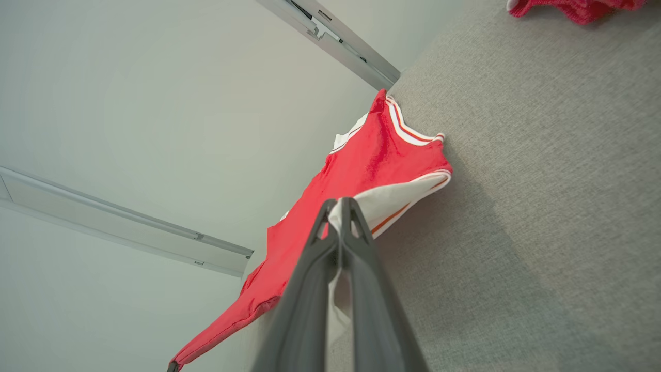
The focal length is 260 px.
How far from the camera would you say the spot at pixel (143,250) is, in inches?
Roughly 40.7 inches.
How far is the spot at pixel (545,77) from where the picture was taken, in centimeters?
18.9 centimeters, roughly.
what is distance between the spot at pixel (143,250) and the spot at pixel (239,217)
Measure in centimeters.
I get 41.2 centimeters.
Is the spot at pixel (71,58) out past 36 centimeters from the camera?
Yes.
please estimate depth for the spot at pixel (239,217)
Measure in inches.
It's roughly 42.6 inches from the lens.
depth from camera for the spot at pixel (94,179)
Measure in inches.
Close to 35.4 inches.
